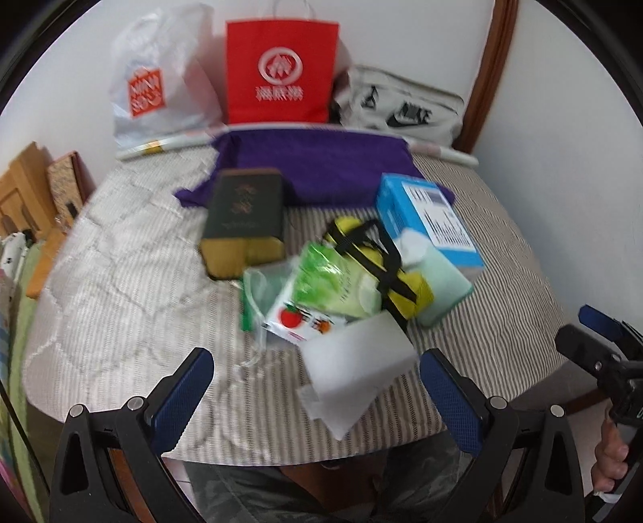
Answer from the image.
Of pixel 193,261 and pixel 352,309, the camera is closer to pixel 352,309.
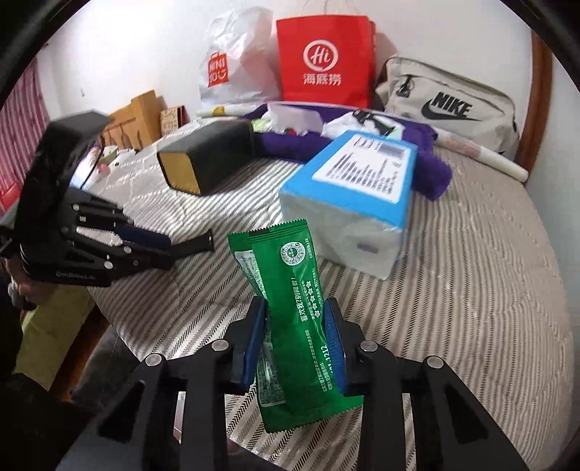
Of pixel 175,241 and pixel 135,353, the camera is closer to pixel 135,353.
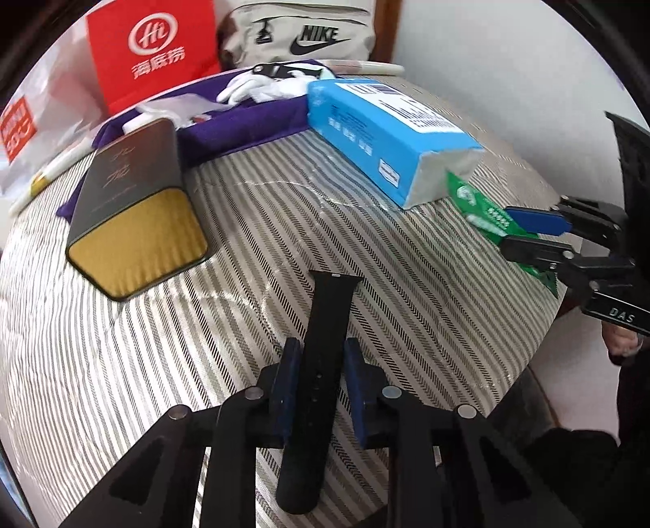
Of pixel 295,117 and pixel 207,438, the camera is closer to pixel 207,438.
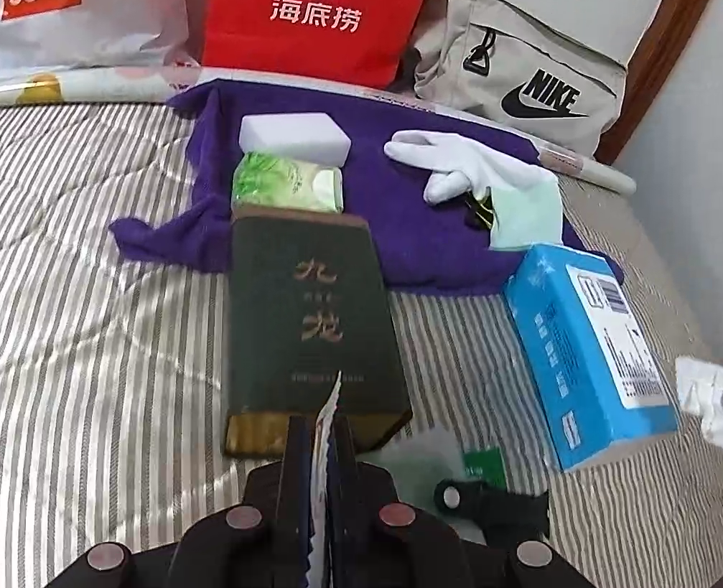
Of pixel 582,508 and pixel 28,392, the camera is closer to pixel 28,392.
